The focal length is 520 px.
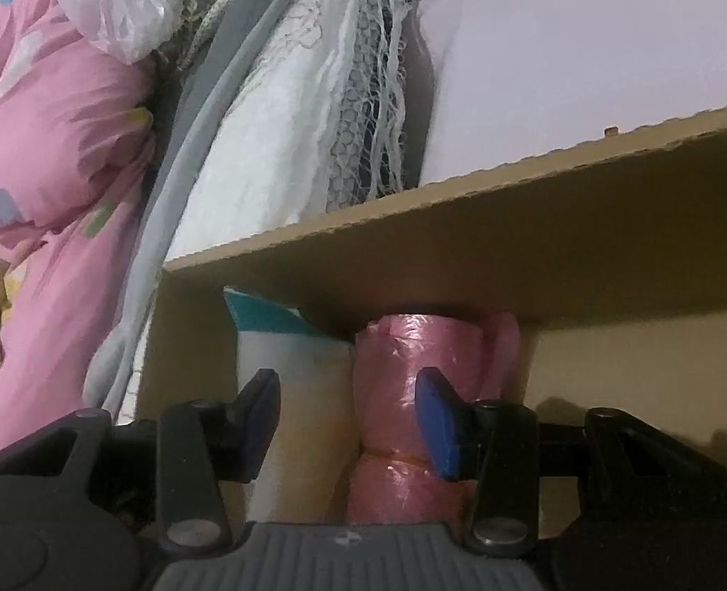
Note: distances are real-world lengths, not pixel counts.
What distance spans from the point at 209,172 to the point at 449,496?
0.721ft

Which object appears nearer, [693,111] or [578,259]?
[578,259]

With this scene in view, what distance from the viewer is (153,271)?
0.312 metres

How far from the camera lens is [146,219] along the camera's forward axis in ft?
1.121

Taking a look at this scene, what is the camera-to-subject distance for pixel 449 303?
0.608 ft

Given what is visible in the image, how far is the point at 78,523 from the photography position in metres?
0.053

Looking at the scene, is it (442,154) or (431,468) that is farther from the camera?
(442,154)

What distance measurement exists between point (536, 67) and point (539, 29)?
1.00 inches

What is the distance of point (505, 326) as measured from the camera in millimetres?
196

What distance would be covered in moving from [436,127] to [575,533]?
10.16 inches

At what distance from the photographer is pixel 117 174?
434 millimetres

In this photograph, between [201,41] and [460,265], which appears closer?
[460,265]

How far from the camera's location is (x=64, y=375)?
0.339 metres

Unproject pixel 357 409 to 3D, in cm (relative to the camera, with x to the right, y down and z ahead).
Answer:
(-0.2, 4.4, 20.2)

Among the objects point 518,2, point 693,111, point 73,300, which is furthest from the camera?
point 73,300

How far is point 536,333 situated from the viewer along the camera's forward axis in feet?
0.671

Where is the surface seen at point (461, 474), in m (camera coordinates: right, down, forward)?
(0.018, 0.033, 0.092)

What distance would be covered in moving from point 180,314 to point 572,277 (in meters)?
0.152

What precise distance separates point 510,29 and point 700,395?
0.701 ft

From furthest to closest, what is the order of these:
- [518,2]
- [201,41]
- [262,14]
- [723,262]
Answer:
1. [201,41]
2. [262,14]
3. [518,2]
4. [723,262]

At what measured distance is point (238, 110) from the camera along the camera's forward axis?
0.989 feet

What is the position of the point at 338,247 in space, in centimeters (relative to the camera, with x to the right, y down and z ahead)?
(-0.7, -1.3, 14.7)

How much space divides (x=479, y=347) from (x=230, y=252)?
0.318 feet
